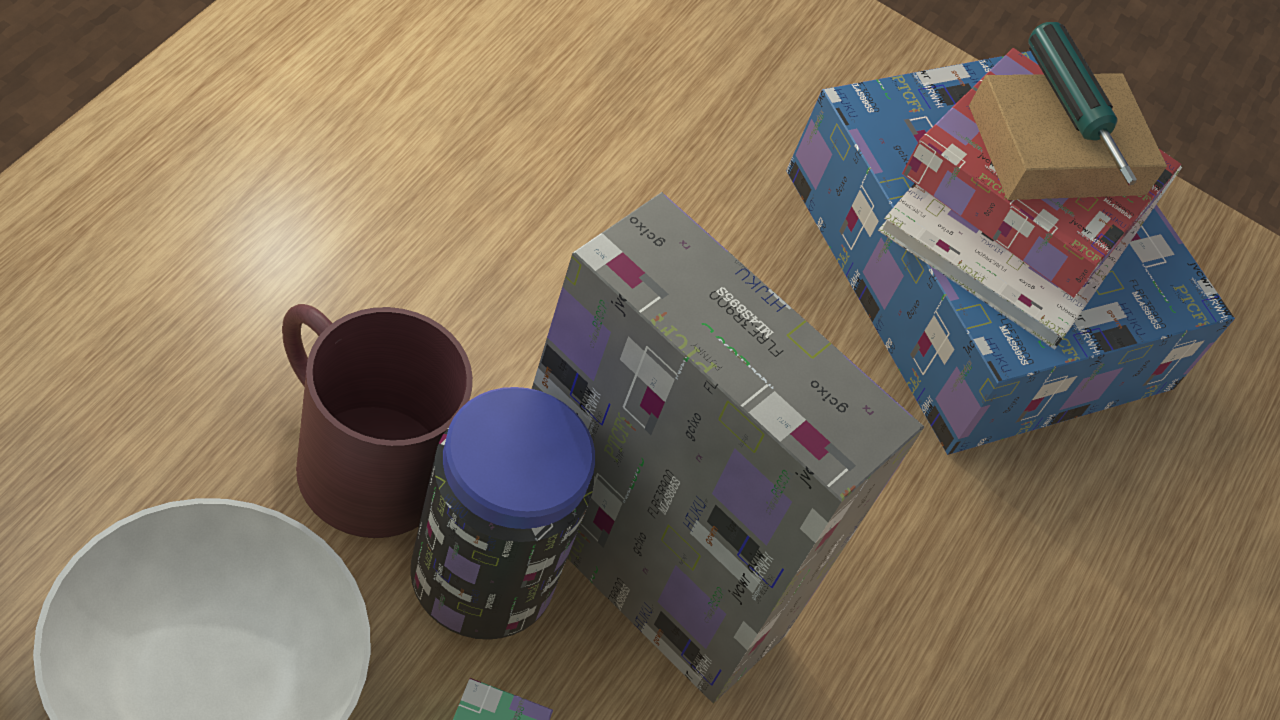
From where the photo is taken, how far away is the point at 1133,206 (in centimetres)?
98.4

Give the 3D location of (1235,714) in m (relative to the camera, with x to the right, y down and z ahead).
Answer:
(0.331, 0.197, 0.953)

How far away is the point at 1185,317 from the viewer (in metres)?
1.00

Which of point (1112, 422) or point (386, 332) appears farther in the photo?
point (1112, 422)

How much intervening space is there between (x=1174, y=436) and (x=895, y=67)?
0.32m

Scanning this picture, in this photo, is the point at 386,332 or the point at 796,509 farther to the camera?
the point at 386,332

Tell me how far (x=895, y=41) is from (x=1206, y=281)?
29.7cm

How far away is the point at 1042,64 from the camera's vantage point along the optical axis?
0.98 meters

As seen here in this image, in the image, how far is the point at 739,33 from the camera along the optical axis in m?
1.17

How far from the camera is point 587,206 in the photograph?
1.06 m

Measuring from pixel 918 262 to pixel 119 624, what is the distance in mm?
481

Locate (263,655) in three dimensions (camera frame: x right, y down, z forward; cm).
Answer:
(-18.6, 14.6, 84.6)

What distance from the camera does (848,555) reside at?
957mm

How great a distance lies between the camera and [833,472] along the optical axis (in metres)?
0.72

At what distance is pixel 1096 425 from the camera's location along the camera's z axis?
3.437 feet

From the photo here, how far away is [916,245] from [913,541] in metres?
0.17

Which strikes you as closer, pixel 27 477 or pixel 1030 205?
pixel 27 477
